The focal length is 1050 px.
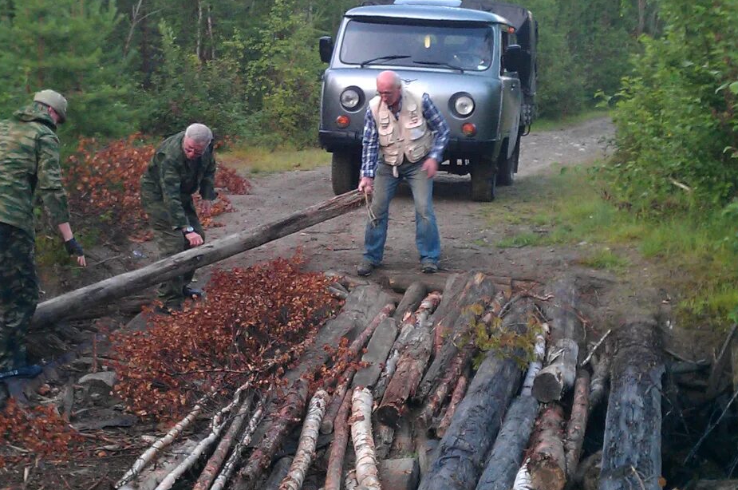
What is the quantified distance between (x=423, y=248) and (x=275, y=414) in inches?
131

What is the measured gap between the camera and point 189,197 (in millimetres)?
9464

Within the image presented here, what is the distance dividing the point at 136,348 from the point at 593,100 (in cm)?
3439

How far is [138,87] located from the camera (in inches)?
897

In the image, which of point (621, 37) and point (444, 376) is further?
point (621, 37)

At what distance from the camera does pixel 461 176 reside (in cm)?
1607

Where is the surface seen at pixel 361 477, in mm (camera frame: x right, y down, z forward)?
(-43, 1348, 6070)

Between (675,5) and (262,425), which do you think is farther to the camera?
(675,5)

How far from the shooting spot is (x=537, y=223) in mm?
12206

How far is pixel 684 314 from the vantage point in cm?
897

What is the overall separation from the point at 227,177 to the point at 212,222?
3025mm

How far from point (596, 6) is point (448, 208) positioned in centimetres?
3467

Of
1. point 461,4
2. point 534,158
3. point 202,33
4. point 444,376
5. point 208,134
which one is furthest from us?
point 202,33

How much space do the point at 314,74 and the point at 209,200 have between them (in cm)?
1588

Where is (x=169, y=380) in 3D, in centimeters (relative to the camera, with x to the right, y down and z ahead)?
(-146, 99, 761)

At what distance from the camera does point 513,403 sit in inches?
281

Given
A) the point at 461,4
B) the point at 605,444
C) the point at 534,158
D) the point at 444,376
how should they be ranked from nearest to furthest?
the point at 605,444, the point at 444,376, the point at 461,4, the point at 534,158

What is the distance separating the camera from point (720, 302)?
8905 mm

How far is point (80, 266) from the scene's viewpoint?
7.79 metres

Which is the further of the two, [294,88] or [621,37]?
[621,37]

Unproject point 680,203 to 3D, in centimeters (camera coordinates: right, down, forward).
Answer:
(329, -43, 1122)

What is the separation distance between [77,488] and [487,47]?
8465mm

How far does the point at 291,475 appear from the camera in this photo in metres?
6.17
